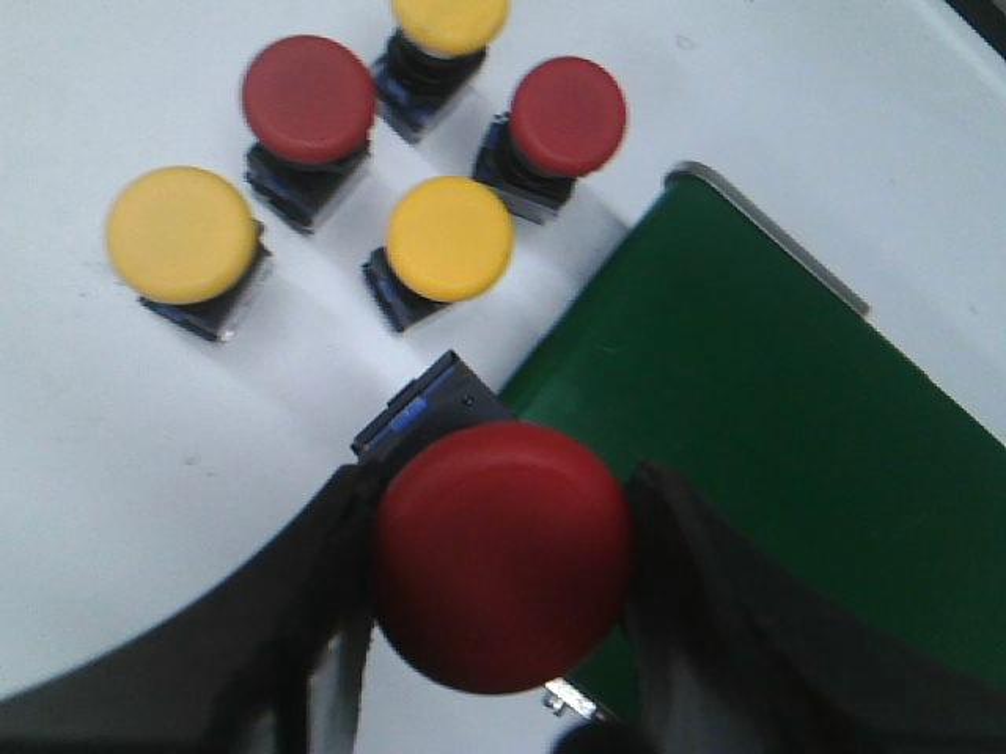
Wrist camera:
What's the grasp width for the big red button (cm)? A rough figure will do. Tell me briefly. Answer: Width-wise, the big red button comes in at 4 centimeters.
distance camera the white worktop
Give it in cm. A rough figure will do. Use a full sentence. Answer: The image puts the white worktop at a depth of 27 centimeters.
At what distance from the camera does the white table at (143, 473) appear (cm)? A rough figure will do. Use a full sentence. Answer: The z-distance from the camera to the white table is 27 centimeters.
